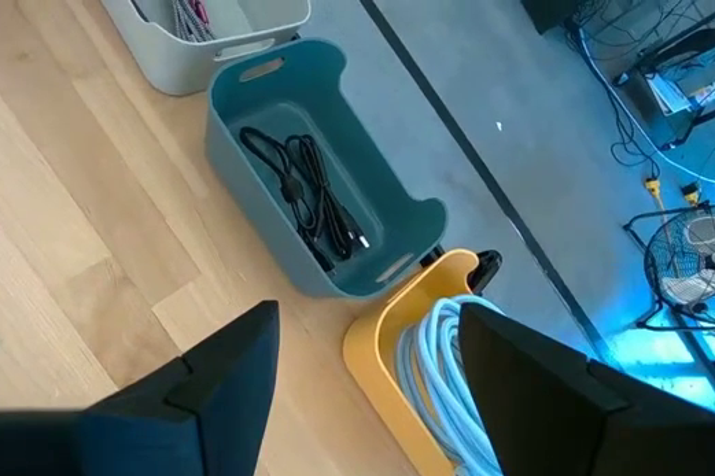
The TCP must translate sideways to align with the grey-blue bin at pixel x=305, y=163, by 0.036 m left.
